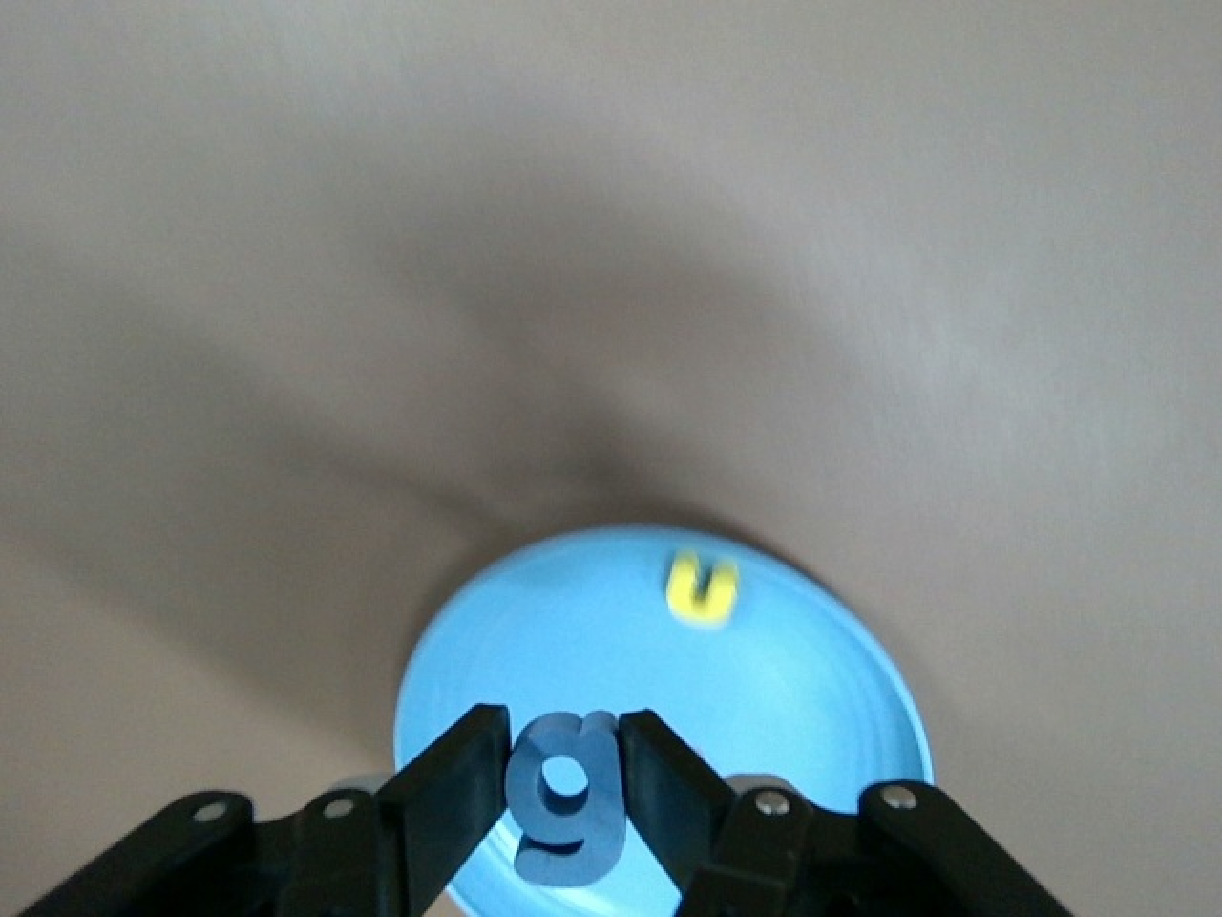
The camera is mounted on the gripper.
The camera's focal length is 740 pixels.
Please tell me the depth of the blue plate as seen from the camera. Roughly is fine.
268 mm.
